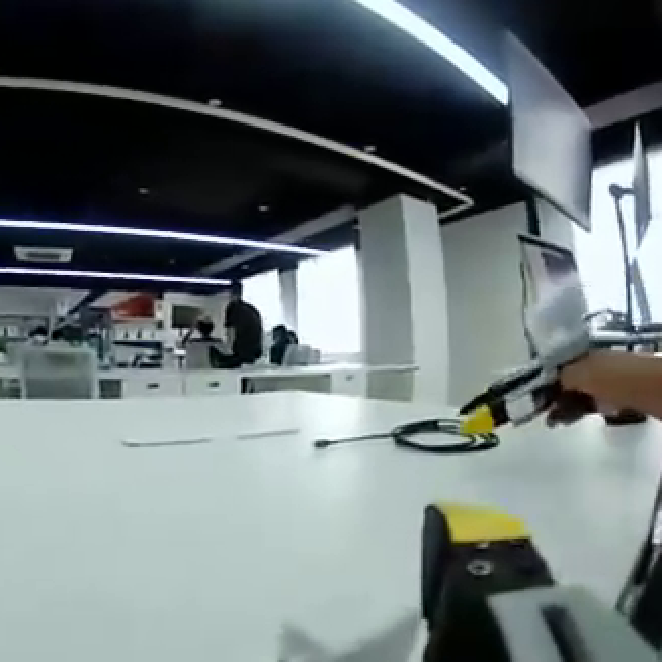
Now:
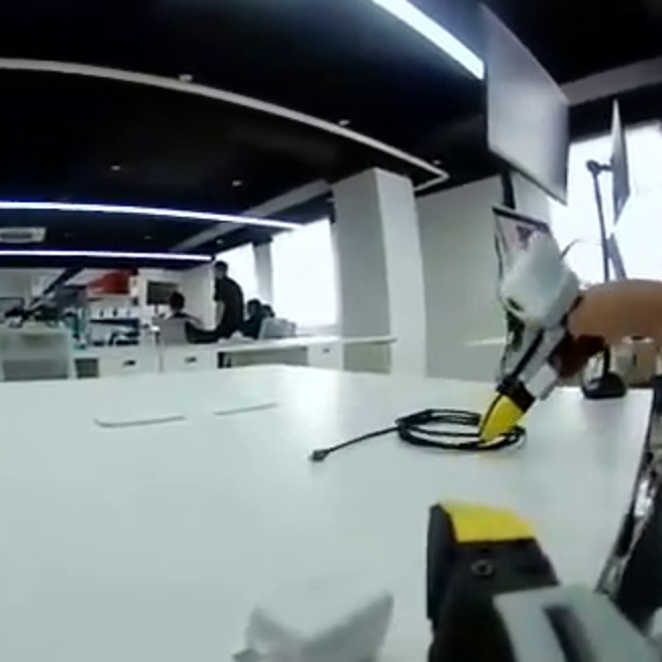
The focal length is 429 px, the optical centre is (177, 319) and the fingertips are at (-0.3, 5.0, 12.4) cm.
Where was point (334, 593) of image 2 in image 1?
[358, 613]
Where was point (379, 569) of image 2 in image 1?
[403, 591]
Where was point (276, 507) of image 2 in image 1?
[299, 529]
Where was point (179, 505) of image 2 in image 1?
[202, 525]
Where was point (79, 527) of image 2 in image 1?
[100, 542]
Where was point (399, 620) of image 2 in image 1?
[424, 639]
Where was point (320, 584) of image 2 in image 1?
[347, 602]
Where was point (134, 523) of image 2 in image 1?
[157, 541]
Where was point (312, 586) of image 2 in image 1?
[340, 604]
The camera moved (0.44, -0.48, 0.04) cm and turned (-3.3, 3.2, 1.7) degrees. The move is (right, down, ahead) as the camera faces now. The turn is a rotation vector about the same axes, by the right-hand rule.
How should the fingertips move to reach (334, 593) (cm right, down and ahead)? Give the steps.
In image 1: (358, 613)
Lens distortion: too large to triangulate
Depth ≈ 12.3 cm
Right of the camera ≈ 5.6 cm
Down from the camera ≈ 9.8 cm
From the fingertips = (right, down, depth) - fingertips = (5.6, 9.8, 12.3) - (-0.3, 5.0, 12.4) = (5.9, 4.8, -0.1) cm
Between the fingers? no
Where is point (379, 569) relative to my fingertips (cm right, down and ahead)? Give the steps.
In image 1: (403, 591)
Lens distortion: too large to triangulate
Depth ≈ 18.6 cm
Right of the camera ≈ 11.1 cm
Down from the camera ≈ 13.7 cm
From the fingertips = (right, down, depth) - fingertips = (11.1, 13.7, 18.6) - (-0.3, 5.0, 12.4) = (11.4, 8.7, 6.2) cm
Between the fingers? no
